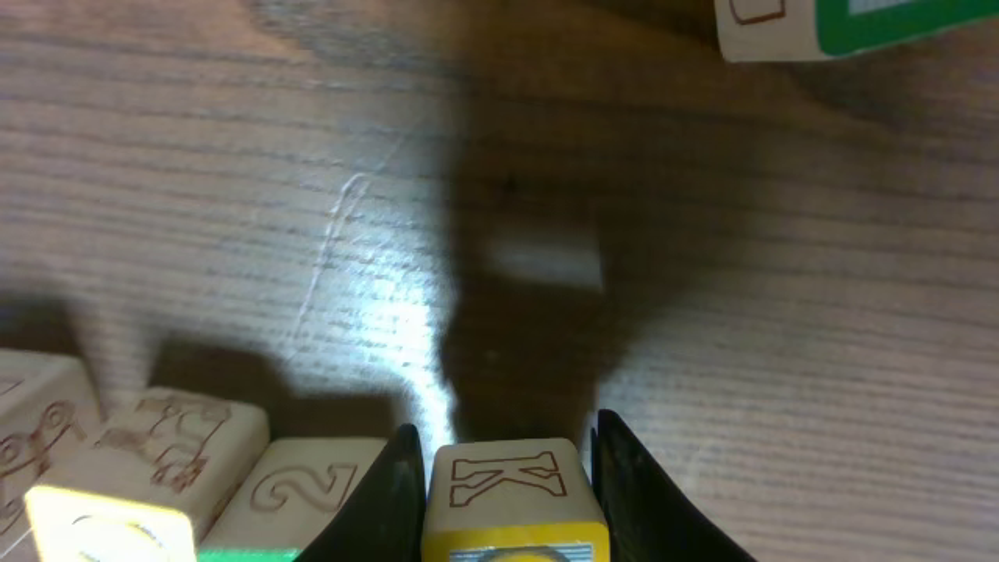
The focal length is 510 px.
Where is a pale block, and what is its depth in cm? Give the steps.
Position in the image: (515, 506)
Edge pixels: (430, 500), (595, 500)
Size in pixels = 595 - 430 = 165 px
Real size ≈ 2.7 cm
Distance = focal length · real size / size in pixels = 510 · 2.7 / 165 = 8.3 cm
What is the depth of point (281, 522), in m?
0.096
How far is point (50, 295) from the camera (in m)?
0.108
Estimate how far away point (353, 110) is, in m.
0.089
